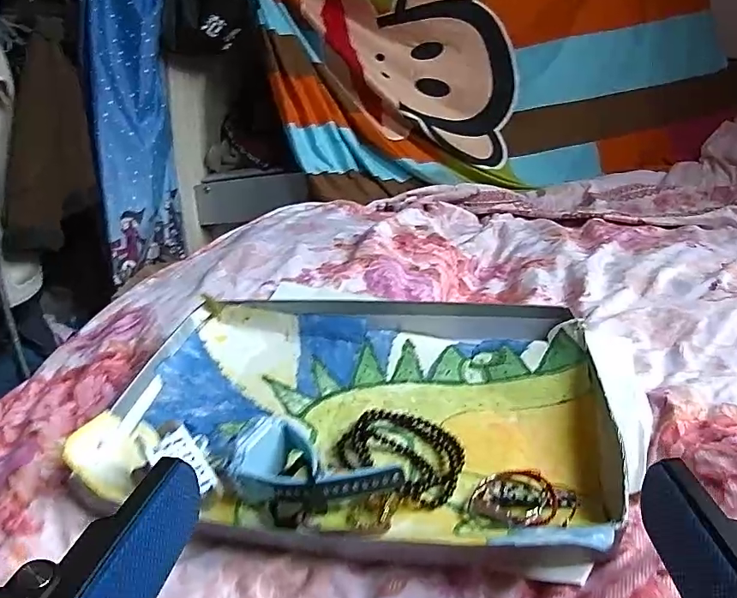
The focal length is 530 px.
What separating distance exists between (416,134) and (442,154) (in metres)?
0.100

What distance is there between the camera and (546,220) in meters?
1.112

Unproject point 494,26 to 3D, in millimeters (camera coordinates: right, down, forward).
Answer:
(379, -866, 1472)

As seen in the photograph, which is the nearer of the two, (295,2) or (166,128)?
(166,128)

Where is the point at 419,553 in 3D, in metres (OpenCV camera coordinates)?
(0.025, 0.135, 0.256)

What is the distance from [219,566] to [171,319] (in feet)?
1.108

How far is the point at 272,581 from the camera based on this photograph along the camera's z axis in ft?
0.864

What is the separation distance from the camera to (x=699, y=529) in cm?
7.2

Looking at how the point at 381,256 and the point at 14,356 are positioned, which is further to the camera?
the point at 14,356

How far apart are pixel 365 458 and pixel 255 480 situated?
0.081m

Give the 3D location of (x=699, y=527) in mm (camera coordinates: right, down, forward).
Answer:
(57, 40, 72)

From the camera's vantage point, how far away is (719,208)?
1.003 m

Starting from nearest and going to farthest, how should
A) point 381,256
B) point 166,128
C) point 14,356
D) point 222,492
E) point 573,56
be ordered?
1. point 222,492
2. point 381,256
3. point 14,356
4. point 166,128
5. point 573,56

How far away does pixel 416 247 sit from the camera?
71.8 centimetres

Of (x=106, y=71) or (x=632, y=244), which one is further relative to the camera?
(x=106, y=71)

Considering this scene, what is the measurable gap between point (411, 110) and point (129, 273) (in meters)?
0.928

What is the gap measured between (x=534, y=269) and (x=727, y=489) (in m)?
0.512

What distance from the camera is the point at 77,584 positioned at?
6.3cm

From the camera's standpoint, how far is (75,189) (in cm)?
105.3

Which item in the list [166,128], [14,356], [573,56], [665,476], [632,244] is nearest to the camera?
[665,476]

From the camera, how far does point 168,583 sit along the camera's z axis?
0.259 meters

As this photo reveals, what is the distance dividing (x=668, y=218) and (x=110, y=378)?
1104mm

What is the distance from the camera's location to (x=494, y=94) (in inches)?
60.44
